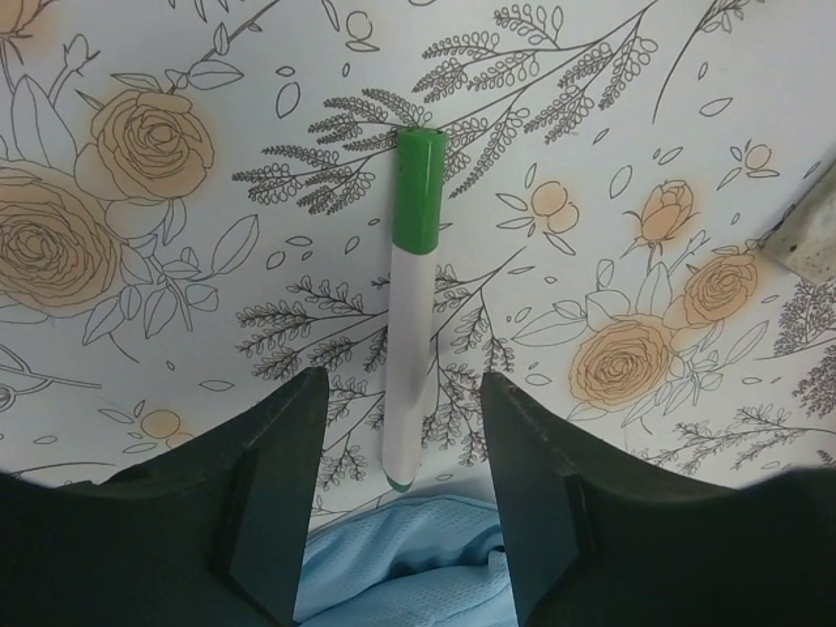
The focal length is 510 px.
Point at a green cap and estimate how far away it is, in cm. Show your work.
Pixel: (422, 146)
Endpoints: (416, 254), (422, 128)
Apparent size = √((422 − 416)² + (254 − 128)²) = 126 px
Real size ≈ 3.2 cm
Depth = focal length × real size / apparent size = 510 × 3.2 / 126 = 13.0 cm
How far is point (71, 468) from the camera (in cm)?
16.7
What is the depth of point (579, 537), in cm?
6.5
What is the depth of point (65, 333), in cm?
14.3
